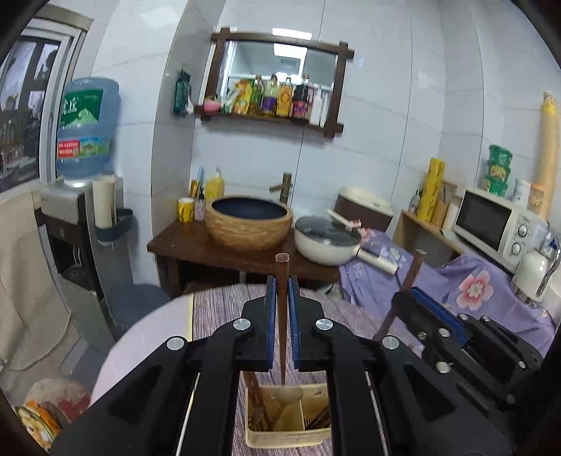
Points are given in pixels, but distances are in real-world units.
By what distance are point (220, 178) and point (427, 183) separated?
114.2 cm

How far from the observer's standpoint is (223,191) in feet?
3.768

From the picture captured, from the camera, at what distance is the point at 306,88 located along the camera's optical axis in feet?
2.855

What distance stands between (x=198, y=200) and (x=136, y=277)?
524 mm

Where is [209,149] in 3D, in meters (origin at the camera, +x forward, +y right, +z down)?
(1.072, -0.384, -0.416)

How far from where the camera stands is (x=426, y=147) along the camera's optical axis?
1052 millimetres

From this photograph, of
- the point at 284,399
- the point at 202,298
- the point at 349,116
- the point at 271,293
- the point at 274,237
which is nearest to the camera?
the point at 271,293

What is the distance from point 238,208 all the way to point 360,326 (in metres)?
0.765

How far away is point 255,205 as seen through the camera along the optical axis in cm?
106.7

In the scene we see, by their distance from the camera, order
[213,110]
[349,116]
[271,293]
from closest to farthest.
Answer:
[271,293] → [213,110] → [349,116]

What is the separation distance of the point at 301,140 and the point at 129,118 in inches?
33.01

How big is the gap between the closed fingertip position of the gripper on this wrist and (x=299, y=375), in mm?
374

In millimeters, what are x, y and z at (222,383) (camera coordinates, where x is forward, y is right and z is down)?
(48, -17, 45)

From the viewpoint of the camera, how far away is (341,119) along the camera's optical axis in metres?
1.018

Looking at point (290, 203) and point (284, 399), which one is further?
point (290, 203)

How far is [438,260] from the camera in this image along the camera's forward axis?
911 mm

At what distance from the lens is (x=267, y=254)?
858 mm

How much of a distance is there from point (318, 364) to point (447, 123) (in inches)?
59.98

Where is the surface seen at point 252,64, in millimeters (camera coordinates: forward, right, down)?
(914, -148, -875)

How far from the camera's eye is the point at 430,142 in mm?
1039

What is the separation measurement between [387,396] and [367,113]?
4.104 feet

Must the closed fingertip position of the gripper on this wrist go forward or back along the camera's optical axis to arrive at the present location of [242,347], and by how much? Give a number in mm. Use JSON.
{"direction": "back", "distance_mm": 61}

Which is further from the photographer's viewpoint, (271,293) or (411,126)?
(411,126)

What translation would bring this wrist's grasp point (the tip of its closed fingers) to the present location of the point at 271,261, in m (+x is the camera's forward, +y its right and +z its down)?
(0.680, -0.034, 0.097)

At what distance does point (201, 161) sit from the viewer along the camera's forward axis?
1094mm

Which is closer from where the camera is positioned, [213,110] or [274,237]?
[274,237]

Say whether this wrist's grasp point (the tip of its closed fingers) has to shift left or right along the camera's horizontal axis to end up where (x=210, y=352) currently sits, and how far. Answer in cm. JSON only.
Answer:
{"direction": "left", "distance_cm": 2.3}
